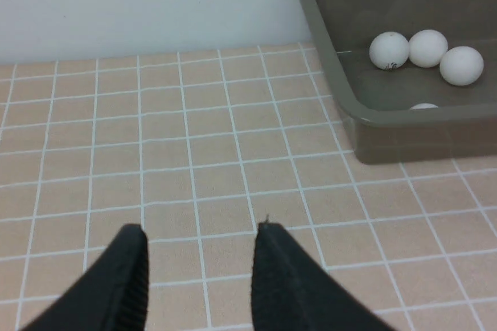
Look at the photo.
> Measure the width of the white table tennis ball near 389,47 from the image. Report lengths in centimeters.
around 4.0 centimetres
> Find the depth of the white table tennis ball near 389,47. Report lengths in centimeters.
around 54.3 centimetres
